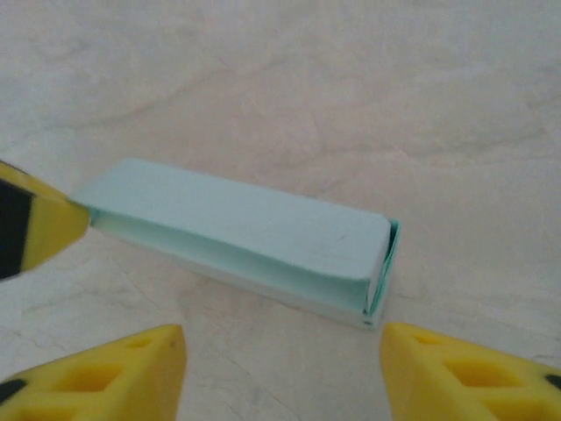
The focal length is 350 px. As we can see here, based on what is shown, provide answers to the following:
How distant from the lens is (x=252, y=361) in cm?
23.4

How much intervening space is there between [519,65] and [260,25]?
234 millimetres

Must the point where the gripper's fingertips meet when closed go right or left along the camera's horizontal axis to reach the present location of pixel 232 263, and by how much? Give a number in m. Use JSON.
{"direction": "left", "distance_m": 0.020}

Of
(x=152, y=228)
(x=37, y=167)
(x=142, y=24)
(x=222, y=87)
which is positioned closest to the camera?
(x=152, y=228)

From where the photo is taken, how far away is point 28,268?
14.8cm

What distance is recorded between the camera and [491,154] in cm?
24.2

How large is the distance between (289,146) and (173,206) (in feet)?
0.504

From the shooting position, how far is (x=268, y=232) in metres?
0.135

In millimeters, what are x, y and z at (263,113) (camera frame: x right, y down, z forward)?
(-12, -88, 307)

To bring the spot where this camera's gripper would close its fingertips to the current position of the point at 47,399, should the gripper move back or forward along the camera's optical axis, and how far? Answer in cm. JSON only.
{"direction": "back", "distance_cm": 3.4}

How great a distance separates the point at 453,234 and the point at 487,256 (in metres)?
0.024

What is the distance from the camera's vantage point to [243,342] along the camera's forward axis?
240 millimetres

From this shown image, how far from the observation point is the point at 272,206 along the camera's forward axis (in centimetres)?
14.6

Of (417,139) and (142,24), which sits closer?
(417,139)

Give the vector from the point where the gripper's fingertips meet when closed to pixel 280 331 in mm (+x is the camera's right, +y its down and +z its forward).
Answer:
(1, 47, 143)

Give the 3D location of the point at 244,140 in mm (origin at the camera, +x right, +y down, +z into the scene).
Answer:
(-28, -62, 302)

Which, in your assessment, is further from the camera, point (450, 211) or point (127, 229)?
point (450, 211)

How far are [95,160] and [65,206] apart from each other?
21.0 centimetres

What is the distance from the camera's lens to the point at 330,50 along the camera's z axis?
31.4cm

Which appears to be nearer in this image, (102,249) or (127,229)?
(127,229)

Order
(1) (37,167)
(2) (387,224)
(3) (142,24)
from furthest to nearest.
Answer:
(3) (142,24) > (1) (37,167) > (2) (387,224)

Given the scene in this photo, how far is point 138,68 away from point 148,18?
76 mm

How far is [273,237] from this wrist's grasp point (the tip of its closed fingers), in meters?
0.048

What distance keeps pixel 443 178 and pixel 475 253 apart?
5.6 cm

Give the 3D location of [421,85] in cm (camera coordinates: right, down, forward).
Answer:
(11.7, -10.2, 27.6)

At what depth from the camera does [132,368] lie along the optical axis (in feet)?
0.223

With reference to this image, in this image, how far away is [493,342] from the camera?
202 millimetres
